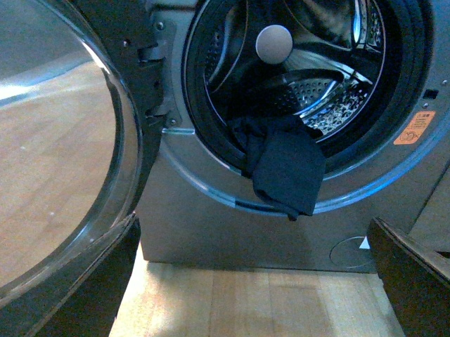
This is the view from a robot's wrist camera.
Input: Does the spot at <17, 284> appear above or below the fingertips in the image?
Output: In the image, the spot at <17, 284> is below the fingertips.
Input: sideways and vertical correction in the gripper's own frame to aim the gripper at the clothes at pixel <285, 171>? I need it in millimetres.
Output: The alignment correction needed for the clothes at pixel <285, 171> in the gripper's frame is 102 mm to the right and 189 mm down.
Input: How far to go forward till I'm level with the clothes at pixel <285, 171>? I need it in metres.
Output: That'd be 0.367 m.
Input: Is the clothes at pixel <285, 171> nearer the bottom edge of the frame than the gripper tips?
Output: No.
